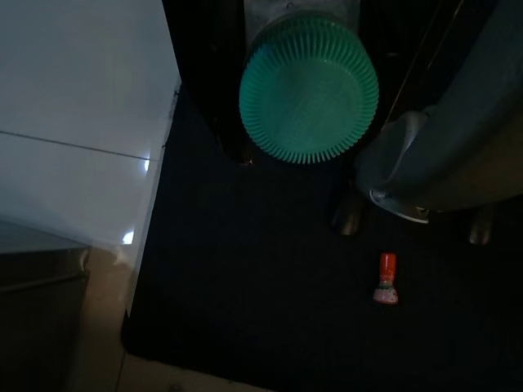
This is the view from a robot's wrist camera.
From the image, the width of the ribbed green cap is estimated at 1.2 inches.
